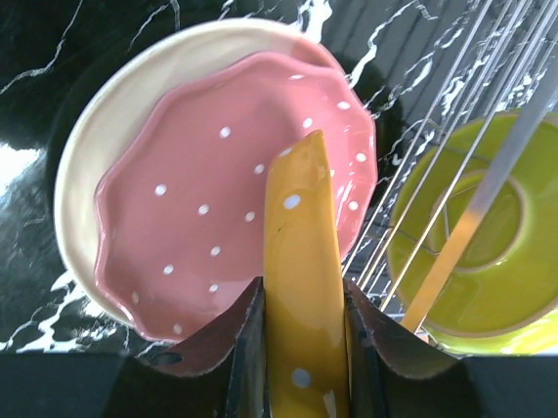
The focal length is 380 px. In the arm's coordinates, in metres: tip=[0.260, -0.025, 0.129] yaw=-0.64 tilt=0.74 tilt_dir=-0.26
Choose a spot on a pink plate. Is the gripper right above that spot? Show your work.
Pink plate: at (181, 198)
Going straight down, the gripper lands at: (194, 186)
Offset right in the image ≈ -0.009 m
Offset up in the image ≈ -0.005 m
Image right, in the arm's axes = (cos(yaw), sin(yaw)) = (cos(-0.64), sin(-0.64)) = (0.802, -0.597)
Image up, in the arm's axes = (-sin(yaw), cos(yaw)) = (0.597, 0.802)
Move = offset right × image right + offset up × image up = -0.009 × (0.802, -0.597) + (-0.005) × (0.597, 0.802) = (-0.010, 0.001) m
Goal = tip + move = (0.260, -0.025) + (-0.010, 0.001) = (0.250, -0.024) m
Length of the move = √((-0.010)² + 0.001²) = 0.010 m
Lined up (within 0.02 m)? 0.010 < 0.02, so yes
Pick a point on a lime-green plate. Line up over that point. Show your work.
Lime-green plate: at (539, 274)
Going straight down, the gripper lands at: (194, 186)
Offset right in the image ≈ 0.150 m
Offset up in the image ≈ -0.052 m
Image right, in the arm's axes = (cos(yaw), sin(yaw)) = (cos(-0.64), sin(-0.64)) = (0.802, -0.597)
Image up, in the arm's axes = (-sin(yaw), cos(yaw)) = (0.597, 0.802)
Move = offset right × image right + offset up × image up = 0.150 × (0.802, -0.597) + (-0.052) × (0.597, 0.802) = (0.089, -0.131) m
Goal = tip + move = (0.260, -0.025) + (0.089, -0.131) = (0.349, -0.156) m
Length of the move = √(0.089² + (-0.131)²) = 0.158 m
Lined up to begin with (within 0.02 m)? 0.158 ≥ 0.02, so no
